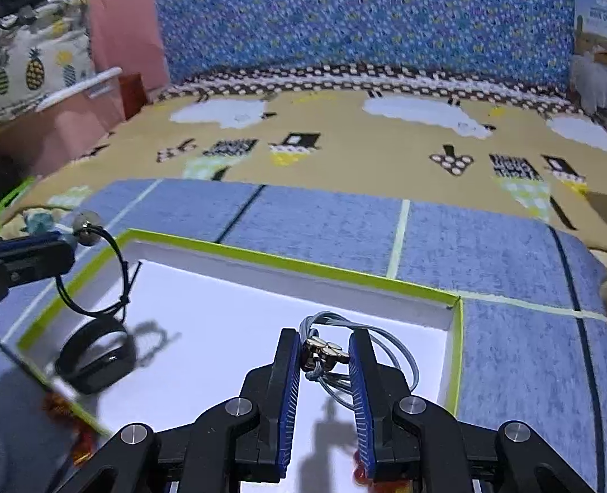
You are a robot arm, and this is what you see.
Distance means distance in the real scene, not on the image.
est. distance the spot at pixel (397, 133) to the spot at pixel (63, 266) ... 666 mm
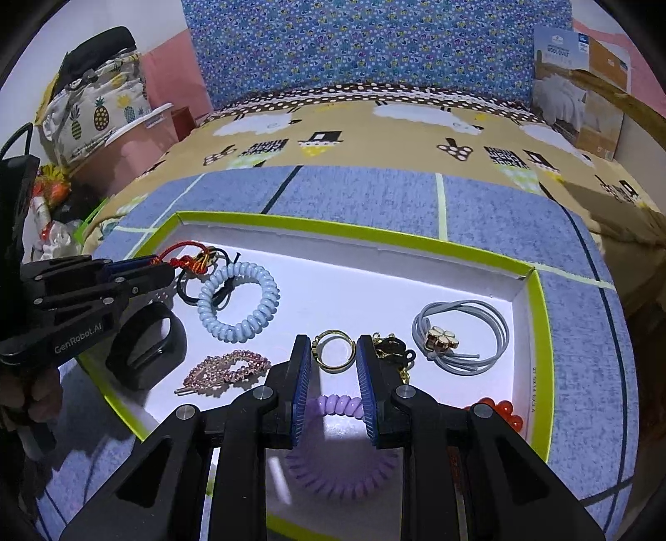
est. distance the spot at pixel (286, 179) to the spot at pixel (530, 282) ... 245 mm
